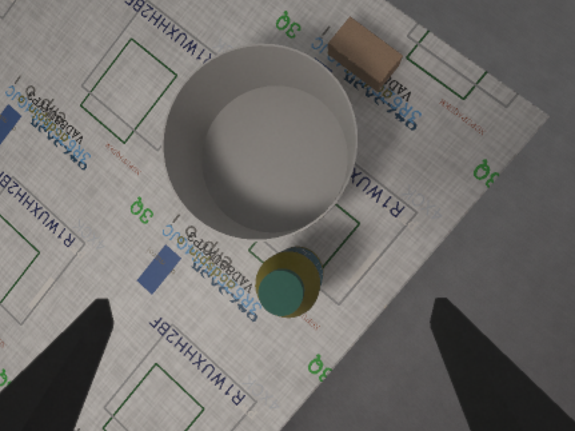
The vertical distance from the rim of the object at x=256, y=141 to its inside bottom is 3.3 in.
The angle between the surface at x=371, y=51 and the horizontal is 0°.
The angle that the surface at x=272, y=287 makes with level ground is 0°.
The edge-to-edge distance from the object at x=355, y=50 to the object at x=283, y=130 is 1.4 in.
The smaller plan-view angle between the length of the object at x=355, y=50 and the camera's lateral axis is 40°.
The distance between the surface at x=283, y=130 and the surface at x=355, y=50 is 3.8 in.
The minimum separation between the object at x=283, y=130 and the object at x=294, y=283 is 0.4 in.
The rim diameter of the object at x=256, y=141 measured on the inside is 5.8 in.
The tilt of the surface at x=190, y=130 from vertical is 3°.
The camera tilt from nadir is 7°.
